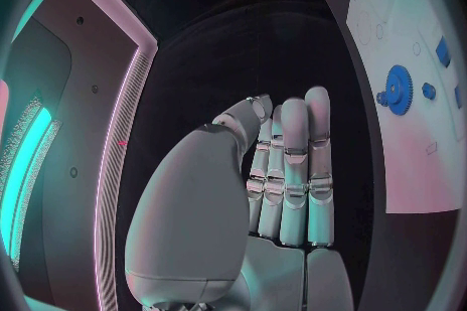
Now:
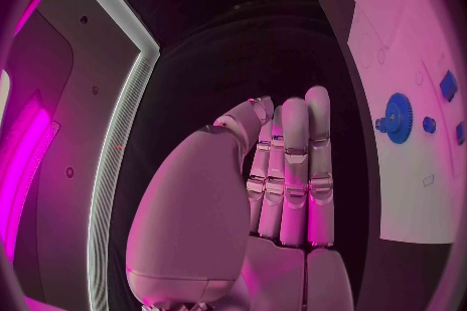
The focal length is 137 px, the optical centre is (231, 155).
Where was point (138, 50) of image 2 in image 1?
[136, 46]
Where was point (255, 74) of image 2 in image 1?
[255, 60]
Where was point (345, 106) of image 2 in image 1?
[346, 87]
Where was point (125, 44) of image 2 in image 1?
[122, 41]
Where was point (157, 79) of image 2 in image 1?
[156, 72]
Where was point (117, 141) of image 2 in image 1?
[118, 137]
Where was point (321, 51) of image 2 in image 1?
[320, 35]
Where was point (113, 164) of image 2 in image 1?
[116, 161]
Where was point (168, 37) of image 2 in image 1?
[165, 31]
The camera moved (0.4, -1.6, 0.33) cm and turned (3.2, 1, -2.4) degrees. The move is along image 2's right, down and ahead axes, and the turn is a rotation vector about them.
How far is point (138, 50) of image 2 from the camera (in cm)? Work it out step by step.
In image 1: (136, 46)
Lens distortion: too large to triangulate
Estimated depth ≈ 130.9 cm
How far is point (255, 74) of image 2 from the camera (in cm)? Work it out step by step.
In image 1: (255, 60)
Lens distortion: too large to triangulate
Estimated depth ≈ 65.7 cm
